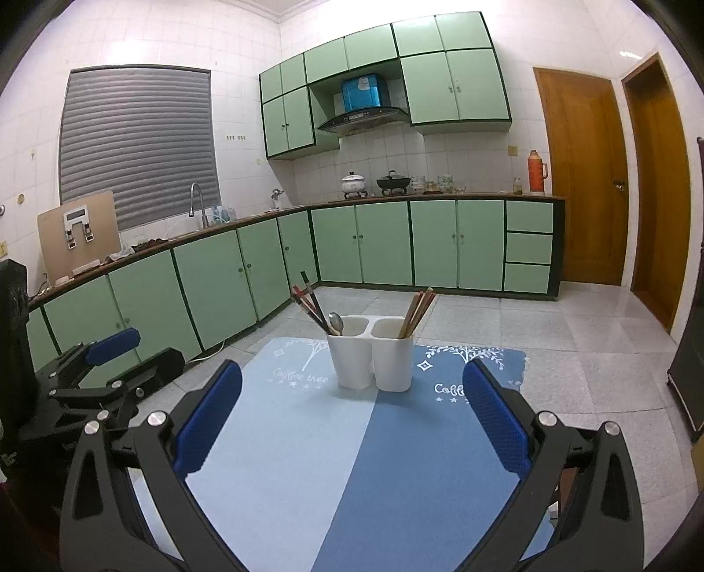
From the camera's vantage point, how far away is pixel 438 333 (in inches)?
61.15

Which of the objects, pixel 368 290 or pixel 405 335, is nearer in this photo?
pixel 405 335

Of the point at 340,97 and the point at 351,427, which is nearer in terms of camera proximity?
the point at 351,427

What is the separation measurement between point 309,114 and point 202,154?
3.381 feet

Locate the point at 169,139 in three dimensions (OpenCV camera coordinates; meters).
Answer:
(-1.460, -1.179, 1.532)

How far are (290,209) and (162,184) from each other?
112.5 cm

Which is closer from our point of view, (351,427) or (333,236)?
(351,427)

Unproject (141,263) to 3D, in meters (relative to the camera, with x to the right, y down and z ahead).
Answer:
(-1.138, -0.130, 1.122)

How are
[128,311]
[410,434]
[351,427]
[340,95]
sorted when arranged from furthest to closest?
1. [340,95]
2. [128,311]
3. [351,427]
4. [410,434]

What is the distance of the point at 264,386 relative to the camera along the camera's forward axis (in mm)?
511

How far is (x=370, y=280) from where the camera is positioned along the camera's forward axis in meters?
2.36

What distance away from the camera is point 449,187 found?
6.123 feet

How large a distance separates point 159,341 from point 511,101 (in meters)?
3.17

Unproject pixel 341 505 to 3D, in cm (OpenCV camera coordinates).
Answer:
(-1.5, 27.6, 26.1)

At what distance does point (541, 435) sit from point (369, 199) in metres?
2.18

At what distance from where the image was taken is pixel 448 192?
187.4 centimetres

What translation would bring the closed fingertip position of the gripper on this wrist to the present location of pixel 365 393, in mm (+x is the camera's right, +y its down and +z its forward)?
(22, 157, 341)

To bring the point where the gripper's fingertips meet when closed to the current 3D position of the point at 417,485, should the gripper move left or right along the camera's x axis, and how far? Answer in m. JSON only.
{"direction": "right", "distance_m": 0.083}

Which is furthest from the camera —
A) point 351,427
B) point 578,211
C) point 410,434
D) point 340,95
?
point 340,95

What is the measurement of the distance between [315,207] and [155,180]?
1.41m

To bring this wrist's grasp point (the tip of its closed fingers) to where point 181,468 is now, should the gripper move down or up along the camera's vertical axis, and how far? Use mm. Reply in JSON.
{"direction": "down", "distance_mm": 21}

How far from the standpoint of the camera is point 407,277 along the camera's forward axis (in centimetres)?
218.8

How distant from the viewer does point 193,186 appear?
63.41 inches

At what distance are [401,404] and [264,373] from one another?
1.007 ft

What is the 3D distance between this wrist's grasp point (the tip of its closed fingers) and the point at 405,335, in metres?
0.29

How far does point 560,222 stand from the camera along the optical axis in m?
1.43

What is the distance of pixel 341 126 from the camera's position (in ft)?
6.90
